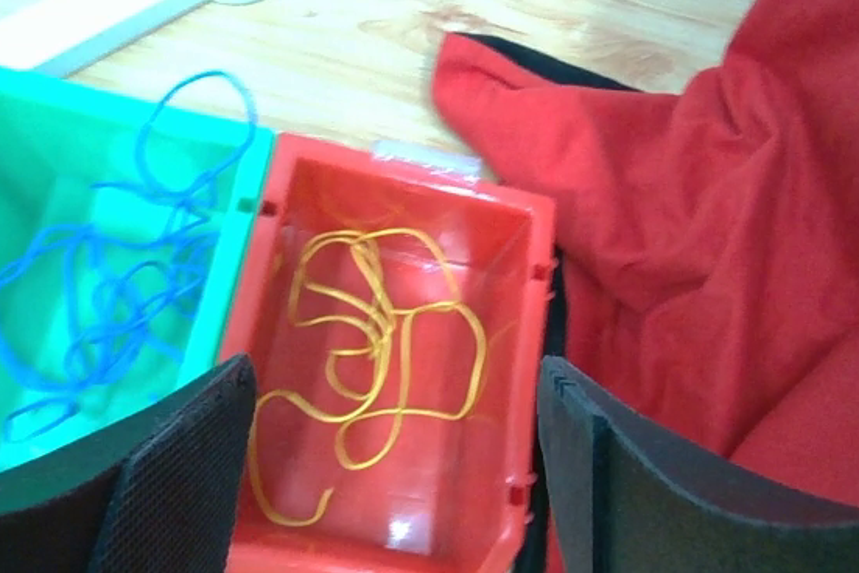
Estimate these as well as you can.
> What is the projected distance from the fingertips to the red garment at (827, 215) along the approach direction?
160 millimetres
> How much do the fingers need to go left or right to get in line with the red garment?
Right: 206 millimetres
